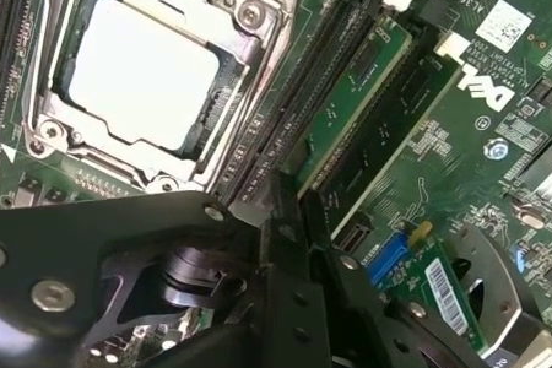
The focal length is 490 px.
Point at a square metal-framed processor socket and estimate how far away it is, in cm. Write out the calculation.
Location: (160, 50)
Endpoints: (38, 38), (264, 89)
Span in the image = √((264 - 38)² + (89 - 38)²) = 232 px
Physical span ≈ 7.7 cm
Distance = focal length × physical span / span in the image = 490 × 7.7 / 232 = 16.3 cm
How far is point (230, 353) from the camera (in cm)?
8.4
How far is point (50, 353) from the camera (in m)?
0.070
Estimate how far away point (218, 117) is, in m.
0.170
